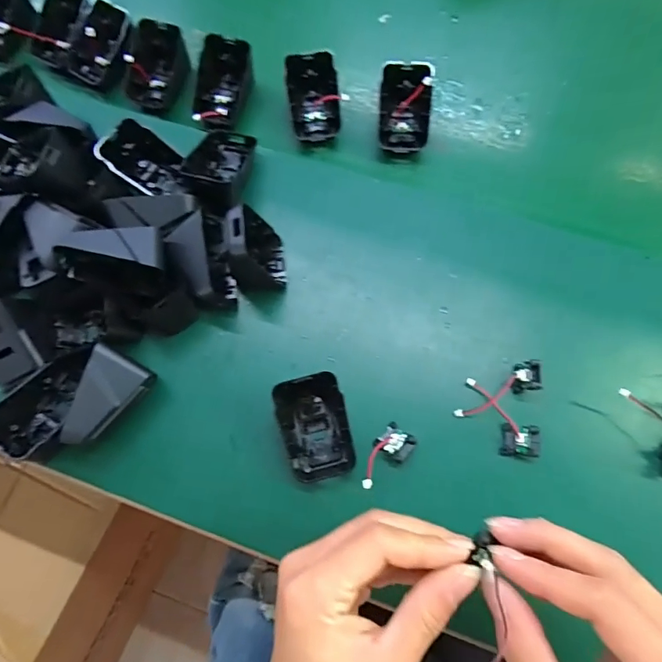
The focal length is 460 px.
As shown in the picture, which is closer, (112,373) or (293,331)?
(112,373)

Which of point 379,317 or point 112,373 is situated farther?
point 379,317

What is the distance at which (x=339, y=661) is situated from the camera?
19.9cm

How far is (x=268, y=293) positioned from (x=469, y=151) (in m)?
0.213

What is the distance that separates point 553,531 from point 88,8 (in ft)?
1.751

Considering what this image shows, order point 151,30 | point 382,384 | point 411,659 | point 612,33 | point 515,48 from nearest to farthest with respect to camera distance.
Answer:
point 411,659, point 382,384, point 151,30, point 612,33, point 515,48

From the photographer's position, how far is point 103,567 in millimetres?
646

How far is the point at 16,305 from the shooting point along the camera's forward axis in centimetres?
34.3

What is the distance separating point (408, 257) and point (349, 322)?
0.070 m

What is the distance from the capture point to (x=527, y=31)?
2.687 feet

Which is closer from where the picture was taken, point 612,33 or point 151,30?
point 151,30

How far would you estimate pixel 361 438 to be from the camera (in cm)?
32.4

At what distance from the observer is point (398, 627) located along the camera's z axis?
0.680 feet

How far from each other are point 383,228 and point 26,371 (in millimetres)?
287

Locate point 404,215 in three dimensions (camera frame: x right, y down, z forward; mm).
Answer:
(59, -94, 372)

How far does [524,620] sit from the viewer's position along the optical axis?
0.207m

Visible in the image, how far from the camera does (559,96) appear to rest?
0.829 metres

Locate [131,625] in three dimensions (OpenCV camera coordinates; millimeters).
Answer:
(-390, 574, 892)

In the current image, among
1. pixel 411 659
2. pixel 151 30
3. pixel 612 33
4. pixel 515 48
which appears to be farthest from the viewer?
pixel 515 48

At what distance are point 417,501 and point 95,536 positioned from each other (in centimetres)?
49.8

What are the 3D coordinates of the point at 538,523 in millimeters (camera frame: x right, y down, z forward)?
(100, 93, 221)

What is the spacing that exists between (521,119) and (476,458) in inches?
11.71

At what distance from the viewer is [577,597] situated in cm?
19.4
